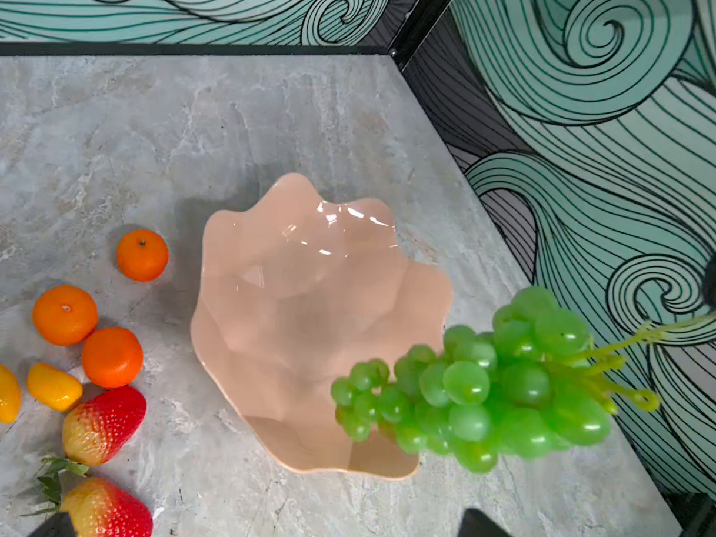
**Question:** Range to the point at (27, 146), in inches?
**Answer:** 12.0 inches

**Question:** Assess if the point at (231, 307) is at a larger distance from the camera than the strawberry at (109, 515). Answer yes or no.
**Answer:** yes

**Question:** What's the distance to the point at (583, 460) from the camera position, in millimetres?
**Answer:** 498 millimetres

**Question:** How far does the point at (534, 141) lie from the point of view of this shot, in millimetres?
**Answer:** 636 millimetres

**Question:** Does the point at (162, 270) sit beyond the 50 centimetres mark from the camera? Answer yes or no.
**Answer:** no

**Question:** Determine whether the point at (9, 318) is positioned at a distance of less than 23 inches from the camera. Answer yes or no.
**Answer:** yes

